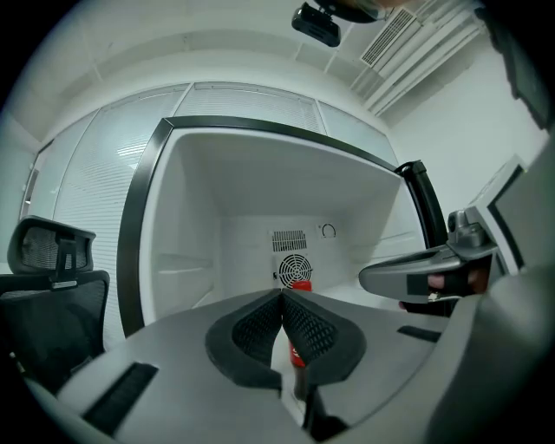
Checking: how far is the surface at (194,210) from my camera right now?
Roughly 5.3in from the viewpoint.
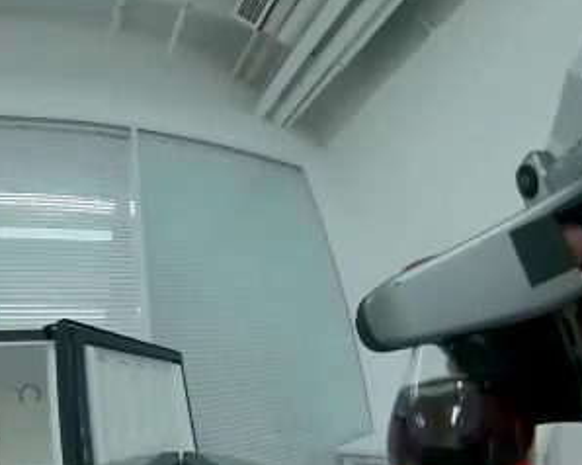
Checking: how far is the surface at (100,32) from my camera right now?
Roughly 65.9in from the viewpoint.
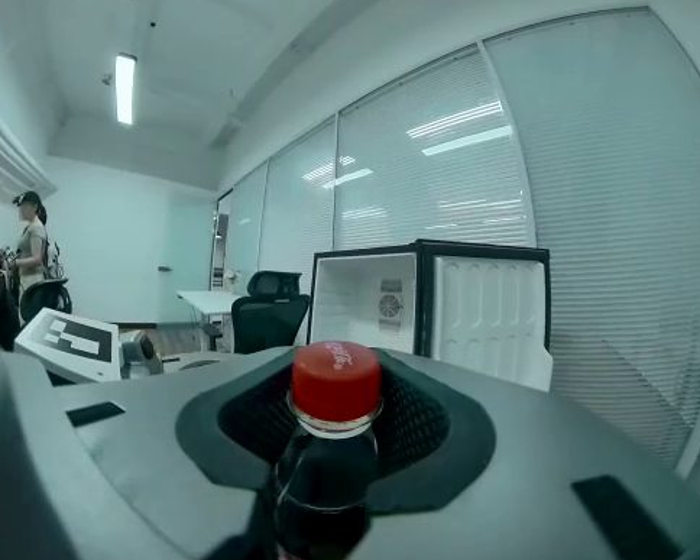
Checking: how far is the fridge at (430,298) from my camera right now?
Roughly 19.0in from the viewpoint.
